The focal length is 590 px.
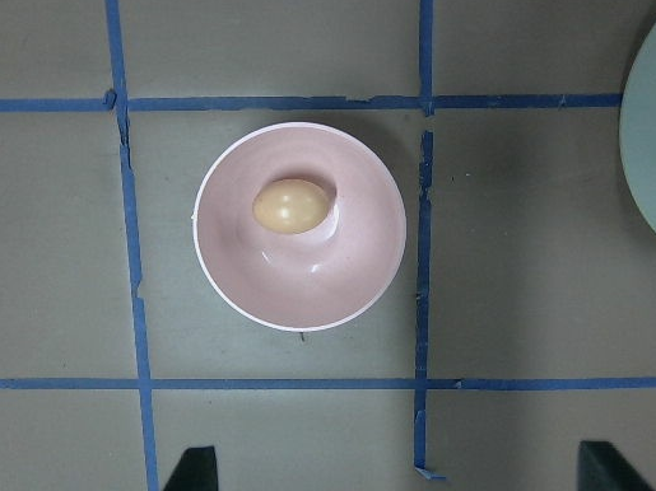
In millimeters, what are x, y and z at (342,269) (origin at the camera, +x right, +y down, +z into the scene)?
(11, 19, 471)

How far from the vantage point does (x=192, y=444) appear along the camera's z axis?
53.1 centimetres

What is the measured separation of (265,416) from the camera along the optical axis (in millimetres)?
522

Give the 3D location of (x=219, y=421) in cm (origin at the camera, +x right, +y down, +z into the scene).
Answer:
(-9.6, 15.6, 52.5)

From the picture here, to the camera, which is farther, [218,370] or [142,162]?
[218,370]

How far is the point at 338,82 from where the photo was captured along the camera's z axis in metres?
0.458

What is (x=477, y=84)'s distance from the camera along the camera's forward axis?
453 millimetres

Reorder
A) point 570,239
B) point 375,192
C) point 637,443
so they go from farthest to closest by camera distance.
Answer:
point 637,443, point 570,239, point 375,192

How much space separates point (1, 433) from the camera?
1.760 feet

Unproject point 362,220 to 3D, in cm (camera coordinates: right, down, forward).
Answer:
(2.7, -2.0, 46.4)

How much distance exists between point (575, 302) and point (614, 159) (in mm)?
120

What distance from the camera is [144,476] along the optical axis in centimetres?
54.0

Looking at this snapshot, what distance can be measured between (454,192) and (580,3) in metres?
0.168

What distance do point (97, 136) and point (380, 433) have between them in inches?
13.54

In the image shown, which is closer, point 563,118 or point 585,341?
point 563,118

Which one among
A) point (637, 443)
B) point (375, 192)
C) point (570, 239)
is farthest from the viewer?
point (637, 443)

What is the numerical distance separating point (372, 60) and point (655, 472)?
1.434 feet

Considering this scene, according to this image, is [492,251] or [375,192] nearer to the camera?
[375,192]

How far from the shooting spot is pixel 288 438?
52.5cm

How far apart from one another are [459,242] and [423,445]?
18.7 cm

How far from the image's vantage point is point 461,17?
44.3 centimetres

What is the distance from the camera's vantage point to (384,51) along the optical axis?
451mm

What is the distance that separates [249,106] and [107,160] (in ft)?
0.402
